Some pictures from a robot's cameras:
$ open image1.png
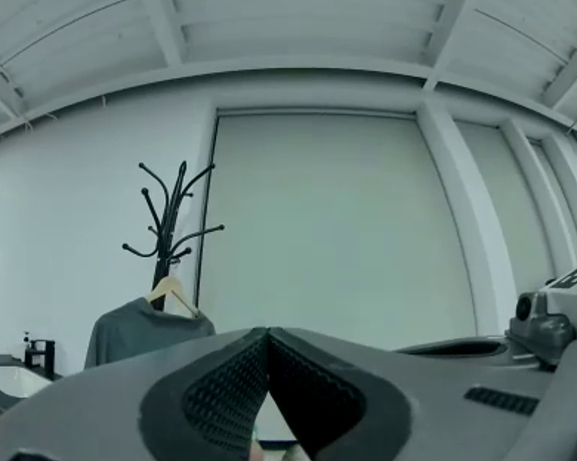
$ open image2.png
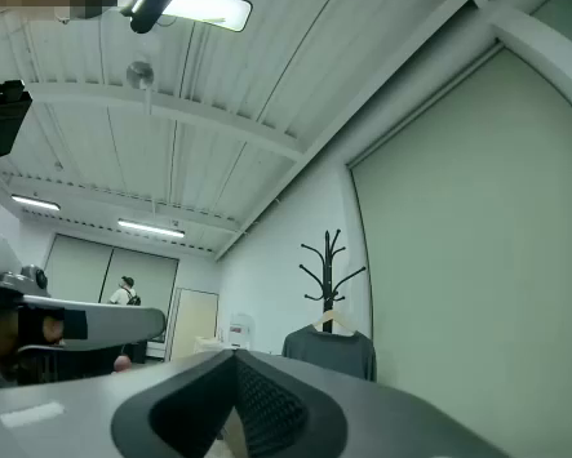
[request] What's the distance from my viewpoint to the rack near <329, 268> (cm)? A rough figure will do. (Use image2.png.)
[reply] Approximately 114 cm
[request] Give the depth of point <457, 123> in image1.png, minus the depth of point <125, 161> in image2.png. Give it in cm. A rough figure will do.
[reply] -40 cm
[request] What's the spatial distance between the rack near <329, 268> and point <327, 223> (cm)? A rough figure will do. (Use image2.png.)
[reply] Approximately 64 cm
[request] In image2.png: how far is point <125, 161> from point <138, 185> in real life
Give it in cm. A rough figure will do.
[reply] Approximately 51 cm
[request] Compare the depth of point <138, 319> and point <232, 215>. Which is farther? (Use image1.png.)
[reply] Point <232, 215>
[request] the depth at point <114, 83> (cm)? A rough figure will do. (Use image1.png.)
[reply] Approximately 125 cm
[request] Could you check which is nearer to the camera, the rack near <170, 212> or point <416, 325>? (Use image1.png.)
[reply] The rack near <170, 212>
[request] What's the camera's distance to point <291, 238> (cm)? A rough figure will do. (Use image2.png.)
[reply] Approximately 220 cm
